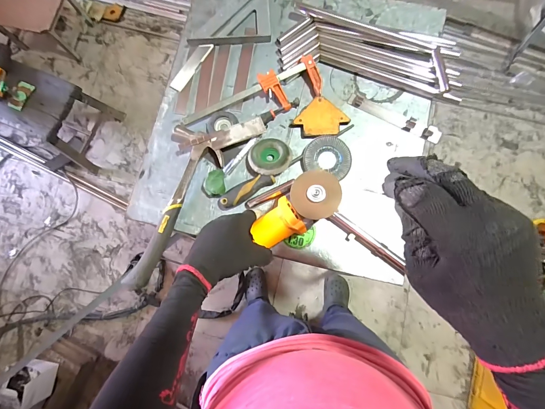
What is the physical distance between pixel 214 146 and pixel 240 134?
0.056 metres

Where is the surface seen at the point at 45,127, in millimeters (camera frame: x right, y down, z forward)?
(-899, -305, 1149)

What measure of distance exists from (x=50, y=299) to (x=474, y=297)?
6.006 ft

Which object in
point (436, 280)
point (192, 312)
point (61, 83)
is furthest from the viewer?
point (61, 83)

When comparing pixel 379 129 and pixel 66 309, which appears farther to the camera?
pixel 66 309

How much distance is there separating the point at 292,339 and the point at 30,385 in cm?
131.4

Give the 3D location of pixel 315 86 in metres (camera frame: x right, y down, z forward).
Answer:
(0.088, -0.241, 0.594)

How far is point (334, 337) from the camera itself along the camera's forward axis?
476 millimetres

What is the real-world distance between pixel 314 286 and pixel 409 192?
4.050 feet

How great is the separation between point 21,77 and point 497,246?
1622 mm

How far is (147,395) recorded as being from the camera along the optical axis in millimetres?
338

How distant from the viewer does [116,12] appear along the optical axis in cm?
169.4

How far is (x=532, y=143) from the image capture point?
1.506 meters

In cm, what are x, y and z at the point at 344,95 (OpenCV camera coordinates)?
(15.0, -22.7, 60.8)

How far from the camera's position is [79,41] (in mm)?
1700

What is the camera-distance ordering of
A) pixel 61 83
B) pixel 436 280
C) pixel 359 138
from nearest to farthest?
pixel 436 280, pixel 359 138, pixel 61 83

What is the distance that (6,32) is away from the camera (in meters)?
1.612

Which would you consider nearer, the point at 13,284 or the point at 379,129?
the point at 379,129

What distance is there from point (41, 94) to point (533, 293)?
1541mm

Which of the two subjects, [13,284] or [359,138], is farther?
[13,284]

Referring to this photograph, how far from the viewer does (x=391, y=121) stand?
0.593m

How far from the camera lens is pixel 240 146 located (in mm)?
588

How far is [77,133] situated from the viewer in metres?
1.582
